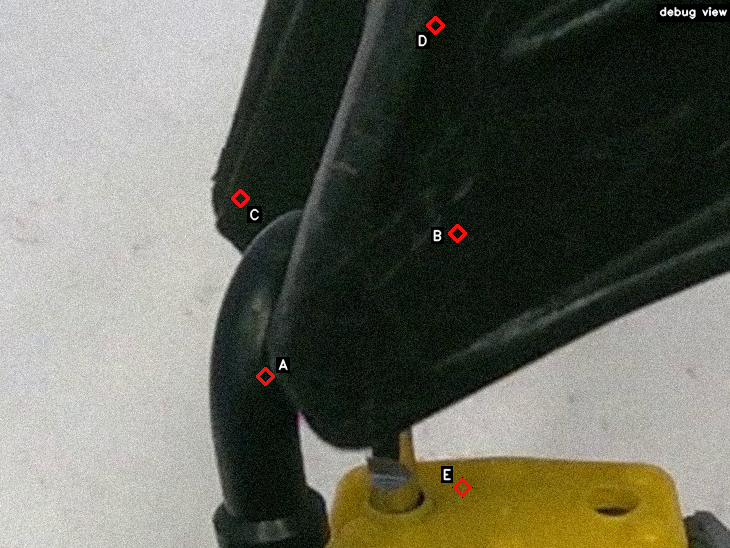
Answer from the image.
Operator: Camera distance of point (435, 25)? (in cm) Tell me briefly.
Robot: Point (435, 25) is at a depth of 8.5 cm.
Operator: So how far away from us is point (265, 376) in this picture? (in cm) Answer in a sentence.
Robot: From the look of it, point (265, 376) is 9.8 cm from the camera.
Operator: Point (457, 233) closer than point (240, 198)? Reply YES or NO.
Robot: YES
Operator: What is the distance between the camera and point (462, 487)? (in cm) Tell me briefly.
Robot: Point (462, 487) lies at roughly 13.0 cm from the camera.
